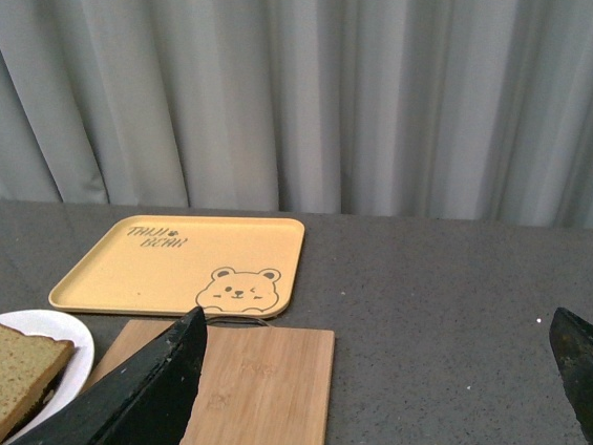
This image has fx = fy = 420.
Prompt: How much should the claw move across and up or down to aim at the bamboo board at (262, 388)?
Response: Left 7.8 cm; down 26.5 cm

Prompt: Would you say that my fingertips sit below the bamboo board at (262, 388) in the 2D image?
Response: No

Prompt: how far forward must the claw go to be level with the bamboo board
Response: Around 19.0 cm

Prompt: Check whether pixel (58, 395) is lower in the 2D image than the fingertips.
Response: Yes

